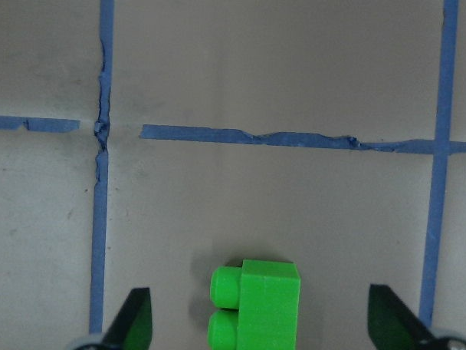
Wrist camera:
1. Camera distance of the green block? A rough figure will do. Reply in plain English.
The range from the camera to the green block is 23 cm.
